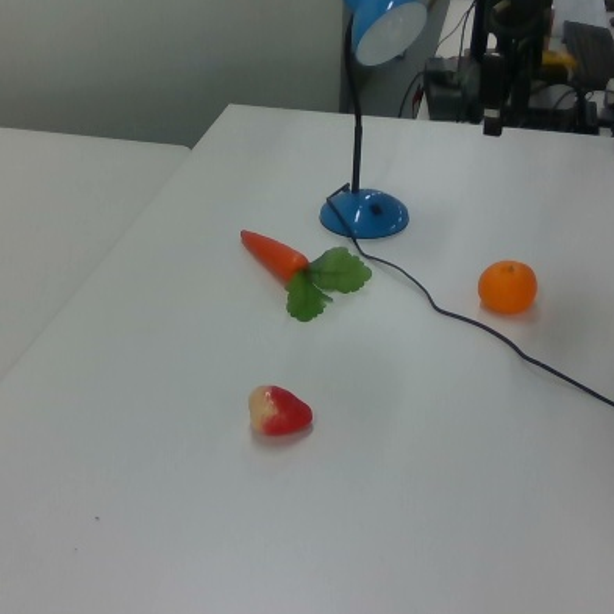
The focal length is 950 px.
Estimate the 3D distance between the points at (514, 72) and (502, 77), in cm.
3.5
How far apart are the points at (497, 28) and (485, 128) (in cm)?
11.3
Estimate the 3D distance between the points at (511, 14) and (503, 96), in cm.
8.9
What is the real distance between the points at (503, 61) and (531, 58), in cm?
8.5
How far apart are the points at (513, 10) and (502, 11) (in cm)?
1.3
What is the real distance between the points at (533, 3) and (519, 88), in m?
0.15
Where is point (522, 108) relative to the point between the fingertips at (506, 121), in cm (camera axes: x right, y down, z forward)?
2.7, -2.2, 2.5
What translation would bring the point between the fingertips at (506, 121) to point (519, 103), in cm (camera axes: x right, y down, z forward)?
2.3, -2.8, 2.4
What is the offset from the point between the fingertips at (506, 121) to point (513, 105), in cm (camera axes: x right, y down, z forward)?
1.7, -2.7, 3.0
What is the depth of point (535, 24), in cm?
107.0
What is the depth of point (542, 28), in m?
1.08
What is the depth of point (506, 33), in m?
1.08
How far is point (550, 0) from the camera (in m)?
1.07
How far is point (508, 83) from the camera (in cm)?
110.5
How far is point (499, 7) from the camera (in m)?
1.07
